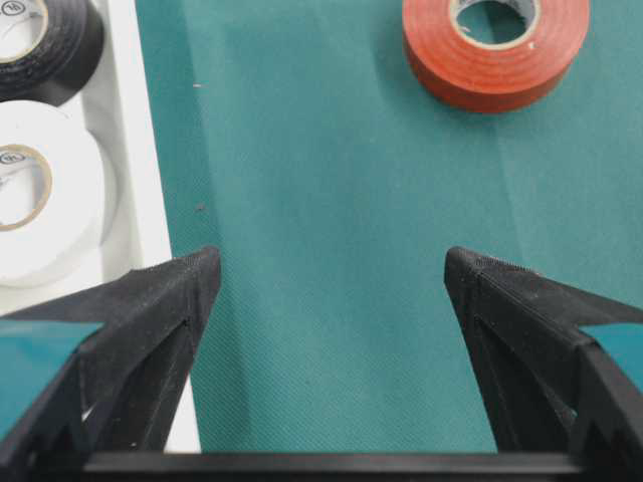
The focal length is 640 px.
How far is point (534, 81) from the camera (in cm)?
24.5
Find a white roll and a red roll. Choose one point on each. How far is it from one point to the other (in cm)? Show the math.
White roll: pixel (56, 175), depth ≈ 25.6 cm
Red roll: pixel (476, 75), depth ≈ 24.8 cm
Offset across the image ≈ 17.1 cm
Depth offset = 25.6 − 24.8 = 0.8 cm
Distance = √(offset across the image² + depth offset²) = √(17.1² + 0.8²) = 17.1 cm
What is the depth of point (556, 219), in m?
0.25
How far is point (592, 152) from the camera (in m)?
0.26
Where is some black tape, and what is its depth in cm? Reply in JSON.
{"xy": [56, 69], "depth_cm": 27.1}
